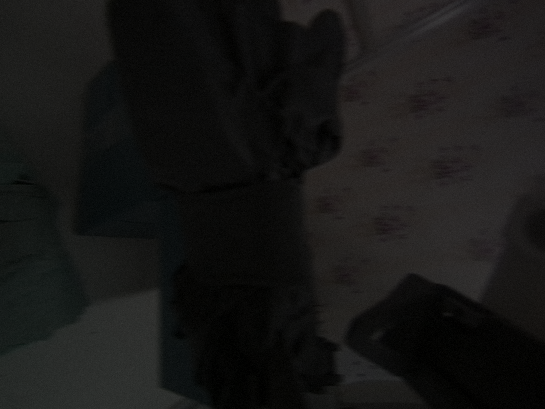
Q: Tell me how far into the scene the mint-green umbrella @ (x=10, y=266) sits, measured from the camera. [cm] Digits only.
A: 21.2
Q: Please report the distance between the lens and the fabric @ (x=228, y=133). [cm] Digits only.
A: 6.9
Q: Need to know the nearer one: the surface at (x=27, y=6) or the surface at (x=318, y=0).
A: surface at (x=27, y=6)
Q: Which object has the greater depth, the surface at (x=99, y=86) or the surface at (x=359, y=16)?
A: surface at (x=359, y=16)
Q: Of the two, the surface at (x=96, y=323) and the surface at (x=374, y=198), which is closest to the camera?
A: surface at (x=96, y=323)
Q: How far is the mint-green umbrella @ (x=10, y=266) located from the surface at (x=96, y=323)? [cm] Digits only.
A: 12.3
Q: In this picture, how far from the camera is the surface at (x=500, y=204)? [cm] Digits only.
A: 69.2
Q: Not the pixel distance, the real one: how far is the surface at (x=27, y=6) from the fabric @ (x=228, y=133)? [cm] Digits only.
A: 45.0
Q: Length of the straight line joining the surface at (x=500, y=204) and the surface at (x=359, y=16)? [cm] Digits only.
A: 63.1
